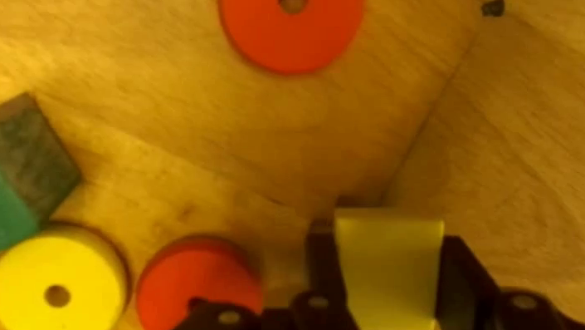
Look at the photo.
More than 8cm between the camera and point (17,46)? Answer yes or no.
yes
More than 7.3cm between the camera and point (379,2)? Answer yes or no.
yes
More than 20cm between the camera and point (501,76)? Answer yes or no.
no
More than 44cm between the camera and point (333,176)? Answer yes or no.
no
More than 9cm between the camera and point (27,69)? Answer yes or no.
yes
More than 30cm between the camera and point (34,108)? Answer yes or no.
no
